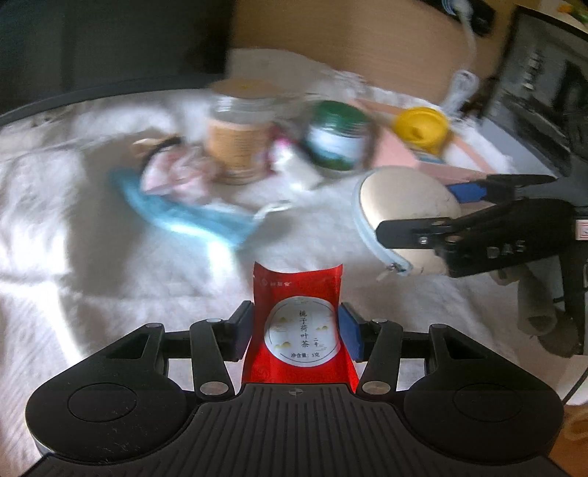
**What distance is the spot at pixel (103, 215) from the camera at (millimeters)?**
Roughly 208 mm.

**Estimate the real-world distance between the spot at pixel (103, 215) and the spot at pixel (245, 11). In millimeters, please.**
It's about 352 mm.

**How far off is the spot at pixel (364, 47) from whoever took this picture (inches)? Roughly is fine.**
Estimated at 15 in.

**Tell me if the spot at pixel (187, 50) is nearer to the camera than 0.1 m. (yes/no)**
no

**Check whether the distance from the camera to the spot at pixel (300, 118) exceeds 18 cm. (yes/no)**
yes

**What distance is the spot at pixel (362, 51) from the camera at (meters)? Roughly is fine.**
0.39 m or so.

